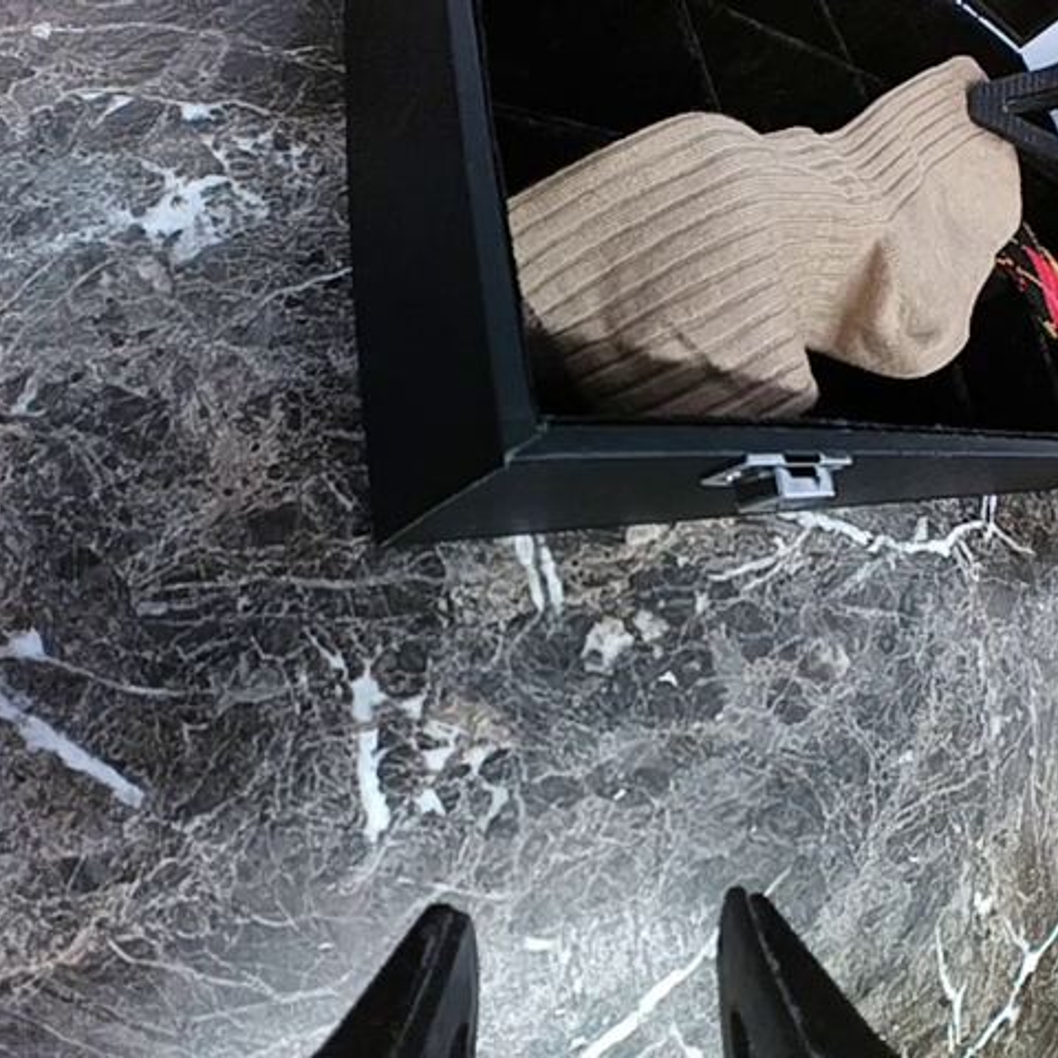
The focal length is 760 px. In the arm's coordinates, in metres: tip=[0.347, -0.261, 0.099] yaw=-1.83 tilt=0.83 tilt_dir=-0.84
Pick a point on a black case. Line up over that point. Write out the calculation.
Black case: pixel (470, 461)
Going straight down, the gripper lands at: (400, 837)
Error right in the picture: about -0.009 m, after correcting for the viewing angle (in raw pixels, the point is right of the landing spot)
Error up in the picture: about 0.069 m
Picture right, in the arm's axes = (cos(yaw), sin(yaw)) = (cos(-1.83), sin(-1.83)) = (-0.256, -0.967)
Picture up, in the arm's axes = (-sin(yaw), cos(yaw)) = (0.967, -0.256)
Move = error right * picture right + error up * picture up = -0.009 * (-0.256, -0.967) + 0.069 * (0.967, -0.256) = (0.069, -0.009) m
Goal = tip + move = (0.347, -0.261) + (0.069, -0.009) = (0.416, -0.270) m
Distance to move = sqrt(0.069^2 + (-0.009)^2) = 0.070 m
Lined up to begin with (within 0.02 m)? 0.070 >= 0.02, so no
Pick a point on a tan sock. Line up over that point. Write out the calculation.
Tan sock: pixel (704, 252)
Going straight down, the gripper lands at: (400, 837)
Error right in the picture: about 0.049 m
Error up in the picture: about 0.133 m
Picture right, in the arm's axes = (cos(yaw), sin(yaw)) = (cos(-1.83), sin(-1.83)) = (-0.256, -0.967)
Picture up, in the arm's axes = (-sin(yaw), cos(yaw)) = (0.967, -0.256)
Move = error right * picture right + error up * picture up = 0.049 * (-0.256, -0.967) + 0.133 * (0.967, -0.256) = (0.116, -0.081) m
Goal = tip + move = (0.347, -0.261) + (0.116, -0.081) = (0.463, -0.342) m
Distance to move = sqrt(0.116^2 + (-0.081)^2) = 0.141 m
Lined up to begin with (within 0.02 m)? 0.141 >= 0.02, so no
